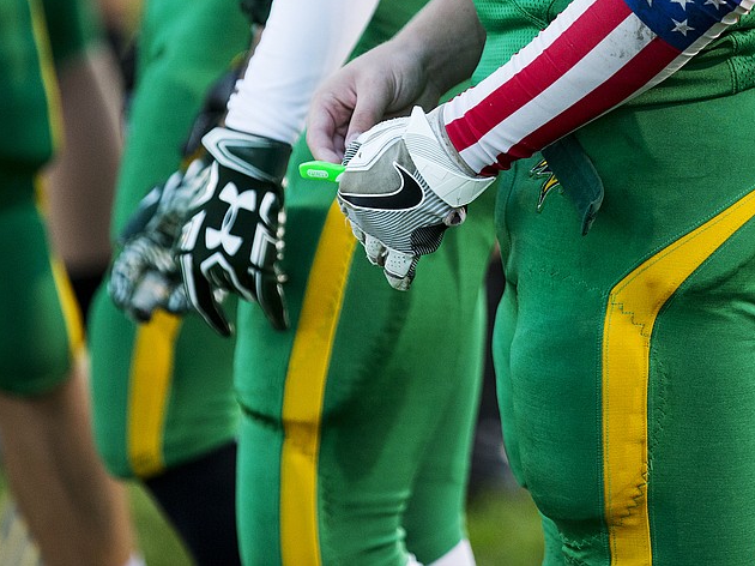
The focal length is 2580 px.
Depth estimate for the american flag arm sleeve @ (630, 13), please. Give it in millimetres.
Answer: About 1620 mm.
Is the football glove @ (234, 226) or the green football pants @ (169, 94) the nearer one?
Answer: The football glove.
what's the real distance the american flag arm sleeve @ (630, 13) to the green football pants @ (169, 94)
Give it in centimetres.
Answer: About 72.9 cm.
